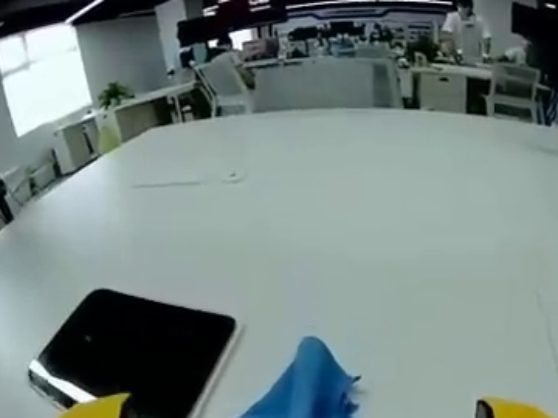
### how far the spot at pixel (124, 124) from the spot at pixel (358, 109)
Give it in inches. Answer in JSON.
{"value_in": 150.6}

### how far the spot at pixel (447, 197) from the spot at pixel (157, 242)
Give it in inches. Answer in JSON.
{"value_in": 17.6}

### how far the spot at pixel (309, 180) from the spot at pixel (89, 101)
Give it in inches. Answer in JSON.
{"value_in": 206.2}

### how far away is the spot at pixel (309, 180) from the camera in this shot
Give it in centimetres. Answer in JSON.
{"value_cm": 56.6}

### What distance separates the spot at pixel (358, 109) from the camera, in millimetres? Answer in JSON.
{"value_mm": 1036}

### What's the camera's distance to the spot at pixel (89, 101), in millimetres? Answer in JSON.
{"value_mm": 4419}

